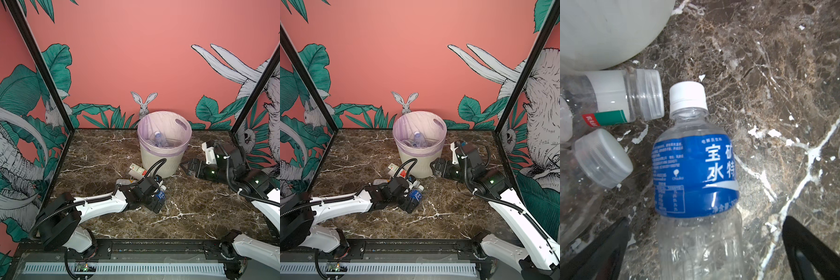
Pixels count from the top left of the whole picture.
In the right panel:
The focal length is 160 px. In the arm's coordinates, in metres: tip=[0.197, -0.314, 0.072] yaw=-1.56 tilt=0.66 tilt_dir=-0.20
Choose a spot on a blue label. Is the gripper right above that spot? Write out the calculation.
Blue label: at (695, 174)
Spot straight below the gripper: (701, 223)
Offset right in the image ≈ -0.006 m
Offset up in the image ≈ 0.028 m
Image right, in the arm's axes = (cos(yaw), sin(yaw)) = (cos(-1.56), sin(-1.56)) = (0.011, -1.000)
Image up, in the arm's axes = (-sin(yaw), cos(yaw)) = (1.000, 0.011)
Move = offset right × image right + offset up × image up = -0.006 × (0.011, -1.000) + 0.028 × (1.000, 0.011) = (0.028, 0.006) m
Target = tip + move = (0.197, -0.314) + (0.028, 0.006) = (0.225, -0.308) m
Distance to move = √(0.028² + 0.006²) = 0.029 m
Lined up (within 0.02 m)? 0.029 ≥ 0.02, so no
